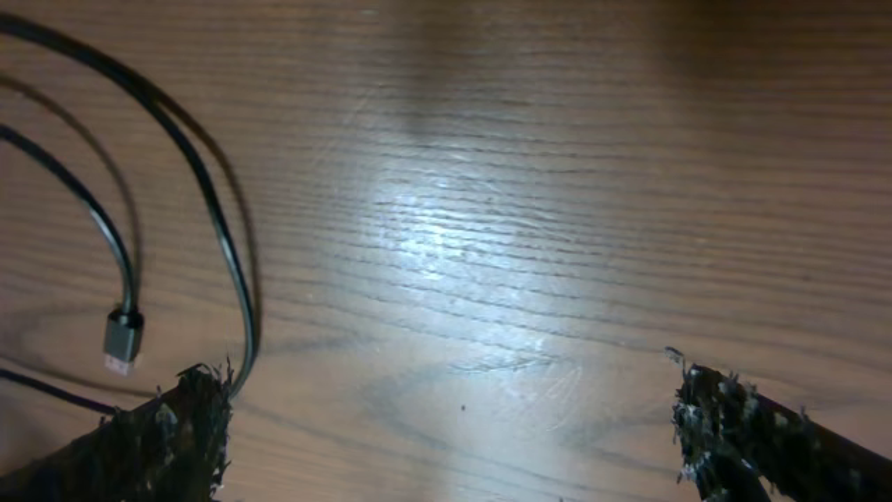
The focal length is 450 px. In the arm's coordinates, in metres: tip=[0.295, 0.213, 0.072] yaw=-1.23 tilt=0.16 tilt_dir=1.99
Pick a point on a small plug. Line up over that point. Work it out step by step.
Small plug: pixel (126, 322)
Spot straight below the gripper: (479, 247)
Offset right in the picture ≈ -0.168 m
Offset up in the picture ≈ -0.054 m
Picture right, in the arm's axes = (cos(yaw), sin(yaw)) = (cos(-1.23), sin(-1.23)) = (0.334, -0.942)
Picture up, in the arm's axes = (-sin(yaw), cos(yaw)) = (0.942, 0.334)
Move = offset right × picture right + offset up × picture up = -0.168 × (0.334, -0.942) + (-0.054) × (0.942, 0.334) = (-0.107, 0.140) m
New position = tip + move = (0.295, 0.213) + (-0.107, 0.140) = (0.188, 0.353) m
Distance to move = √((-0.107)² + 0.140²) = 0.176 m
Lined up already (within 0.02 m)? 0.176 ≥ 0.02, so no
